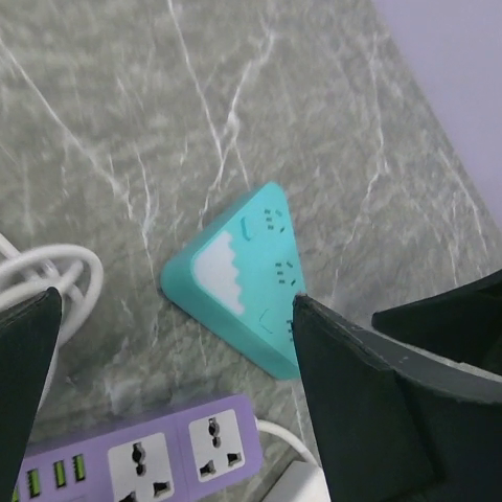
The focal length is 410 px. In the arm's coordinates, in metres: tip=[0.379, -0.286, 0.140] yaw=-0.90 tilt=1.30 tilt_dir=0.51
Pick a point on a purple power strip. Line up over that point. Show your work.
Purple power strip: at (63, 470)
Where the gripper would land: (82, 347)
Error right in the picture ≈ -0.010 m
Error up in the picture ≈ -0.065 m
Picture right, in the arm's axes = (cos(yaw), sin(yaw)) = (cos(-0.90), sin(-0.90)) = (0.622, -0.783)
Picture up, in the arm's axes = (-sin(yaw), cos(yaw)) = (0.783, 0.622)
Move = error right · picture right + error up · picture up = -0.010 · (0.622, -0.783) + (-0.065) · (0.783, 0.622) = (-0.057, -0.033) m
New position = tip + move = (0.379, -0.286) + (-0.057, -0.033) = (0.322, -0.319) m
Distance to move = √((-0.057)² + (-0.033)²) = 0.066 m
Already lined up (within 0.02 m)? 0.066 ≥ 0.02, so no
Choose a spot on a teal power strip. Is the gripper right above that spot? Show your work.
Teal power strip: at (237, 277)
Where the gripper would land: (82, 347)
Error right in the picture ≈ 0.085 m
Error up in the picture ≈ 0.046 m
Picture right, in the arm's axes = (cos(yaw), sin(yaw)) = (cos(-0.90), sin(-0.90)) = (0.622, -0.783)
Picture up, in the arm's axes = (-sin(yaw), cos(yaw)) = (0.783, 0.622)
Move = error right · picture right + error up · picture up = 0.085 · (0.622, -0.783) + 0.046 · (0.783, 0.622) = (0.089, -0.038) m
New position = tip + move = (0.379, -0.286) + (0.089, -0.038) = (0.468, -0.324) m
Distance to move = √(0.089² + (-0.038)²) = 0.097 m
Lined up (within 0.02 m)? 0.097 ≥ 0.02, so no
